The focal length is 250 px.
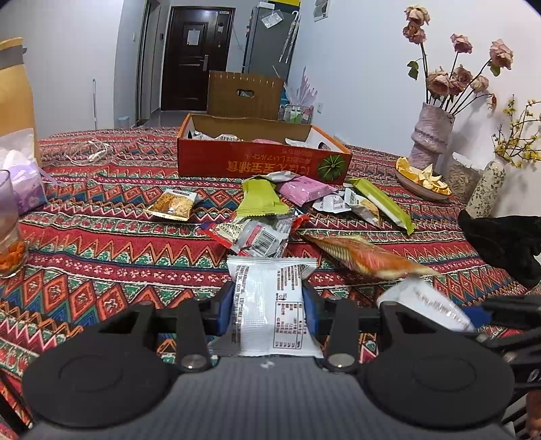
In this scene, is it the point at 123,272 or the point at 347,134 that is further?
the point at 347,134

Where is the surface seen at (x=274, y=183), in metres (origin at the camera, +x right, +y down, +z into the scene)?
(0.009, -0.069, 0.411)

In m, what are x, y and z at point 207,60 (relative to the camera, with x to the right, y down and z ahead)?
(-1.100, -2.958, 3.744)

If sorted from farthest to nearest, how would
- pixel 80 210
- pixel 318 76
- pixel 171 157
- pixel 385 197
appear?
pixel 318 76
pixel 171 157
pixel 385 197
pixel 80 210

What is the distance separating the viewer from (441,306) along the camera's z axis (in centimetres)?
15.1

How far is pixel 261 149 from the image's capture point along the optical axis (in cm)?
41.4

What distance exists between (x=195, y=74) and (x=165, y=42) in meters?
0.899

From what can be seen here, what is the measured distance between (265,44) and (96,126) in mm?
2136

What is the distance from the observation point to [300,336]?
11.5 centimetres

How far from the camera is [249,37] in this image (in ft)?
7.684

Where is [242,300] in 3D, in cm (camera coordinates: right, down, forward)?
(-1.4, 4.1, 13.3)

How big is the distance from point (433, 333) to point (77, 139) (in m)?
0.799

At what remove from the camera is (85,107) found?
199.0 cm

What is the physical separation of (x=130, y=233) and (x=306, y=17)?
2.902 m

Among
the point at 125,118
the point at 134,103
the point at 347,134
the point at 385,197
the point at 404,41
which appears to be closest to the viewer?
the point at 385,197

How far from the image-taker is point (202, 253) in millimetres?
273

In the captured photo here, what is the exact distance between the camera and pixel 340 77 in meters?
1.503

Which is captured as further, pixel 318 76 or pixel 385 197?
pixel 318 76

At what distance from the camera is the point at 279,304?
0.130m

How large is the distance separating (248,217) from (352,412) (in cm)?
24.4

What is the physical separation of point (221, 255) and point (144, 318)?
198mm

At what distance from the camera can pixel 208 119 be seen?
56.4 cm
